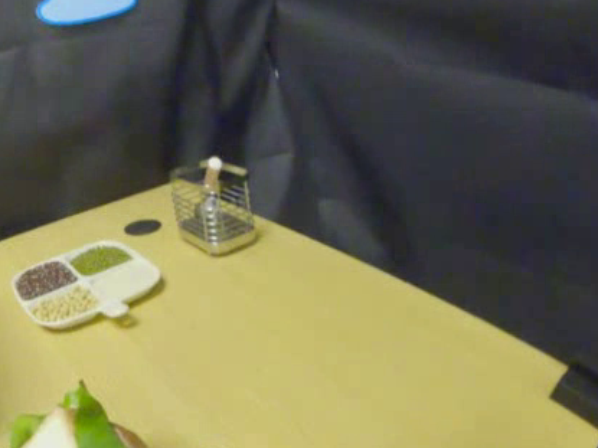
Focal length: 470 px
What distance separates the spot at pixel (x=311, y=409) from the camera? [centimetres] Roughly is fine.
35 cm.
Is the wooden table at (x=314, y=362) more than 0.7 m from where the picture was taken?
no
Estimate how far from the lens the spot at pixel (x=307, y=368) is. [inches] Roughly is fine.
15 in or so.
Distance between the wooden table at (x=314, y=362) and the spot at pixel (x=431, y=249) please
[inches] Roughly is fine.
Roughly 22 in in a straight line.
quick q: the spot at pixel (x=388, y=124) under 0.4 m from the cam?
no
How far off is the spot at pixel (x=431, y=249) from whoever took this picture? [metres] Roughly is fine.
Estimated at 0.91 m.
